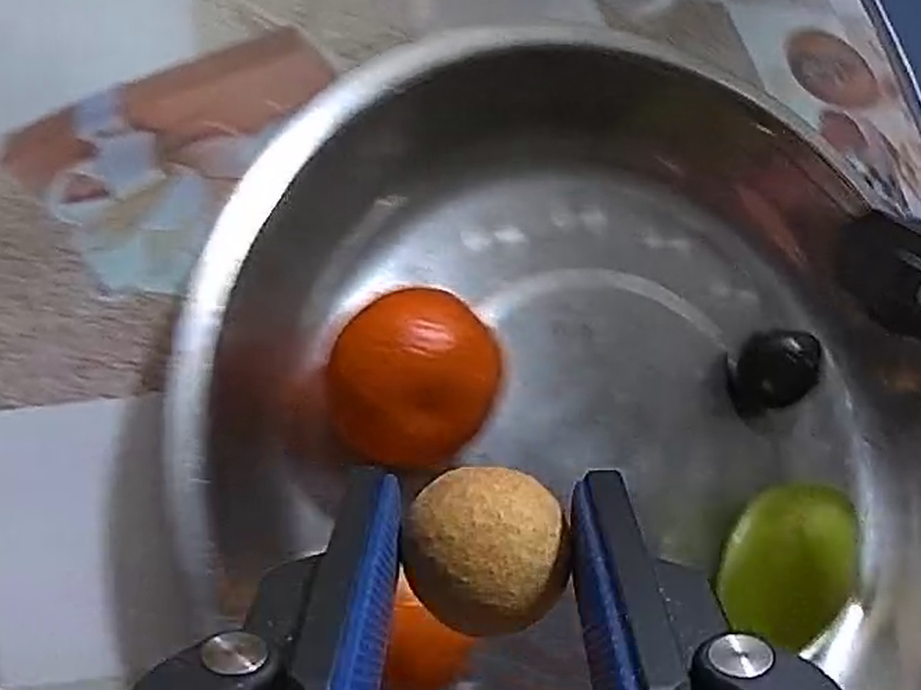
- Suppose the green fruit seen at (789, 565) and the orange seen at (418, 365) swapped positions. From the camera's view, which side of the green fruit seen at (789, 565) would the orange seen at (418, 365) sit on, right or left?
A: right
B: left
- A
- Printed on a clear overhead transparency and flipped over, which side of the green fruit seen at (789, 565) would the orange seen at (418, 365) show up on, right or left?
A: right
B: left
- A
